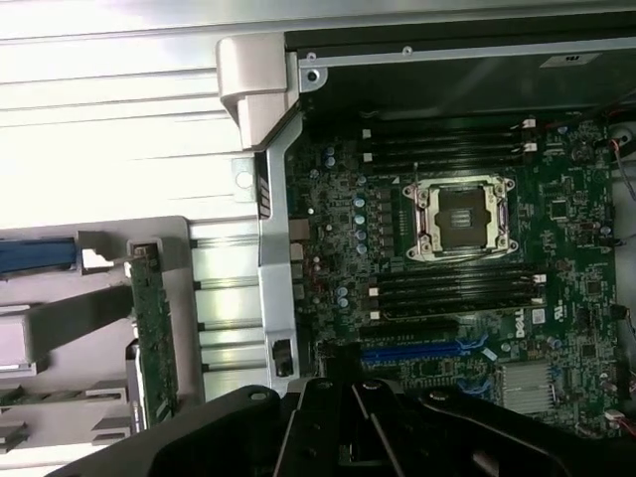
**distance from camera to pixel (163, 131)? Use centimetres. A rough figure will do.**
36 centimetres

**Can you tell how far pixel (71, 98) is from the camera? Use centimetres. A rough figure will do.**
36 centimetres

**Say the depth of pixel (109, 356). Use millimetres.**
364 millimetres

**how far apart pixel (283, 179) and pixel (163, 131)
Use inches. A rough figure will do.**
8 inches

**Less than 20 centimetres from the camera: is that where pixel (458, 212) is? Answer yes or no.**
No

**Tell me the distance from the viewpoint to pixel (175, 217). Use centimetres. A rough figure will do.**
36 centimetres

